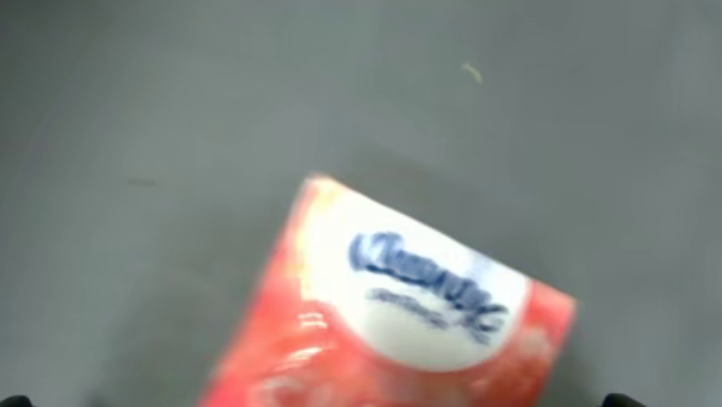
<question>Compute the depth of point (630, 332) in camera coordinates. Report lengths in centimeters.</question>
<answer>Approximately 13.1 centimetres</answer>
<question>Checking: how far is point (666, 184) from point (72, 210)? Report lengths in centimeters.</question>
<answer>Approximately 14.4 centimetres</answer>
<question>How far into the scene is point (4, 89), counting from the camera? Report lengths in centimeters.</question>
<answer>Approximately 12.9 centimetres</answer>
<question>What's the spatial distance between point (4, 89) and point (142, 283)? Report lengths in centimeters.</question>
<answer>Approximately 5.9 centimetres</answer>
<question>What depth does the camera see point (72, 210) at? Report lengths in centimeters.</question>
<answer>Approximately 12.6 centimetres</answer>
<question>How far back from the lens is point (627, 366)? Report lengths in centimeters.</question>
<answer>Approximately 12.9 centimetres</answer>
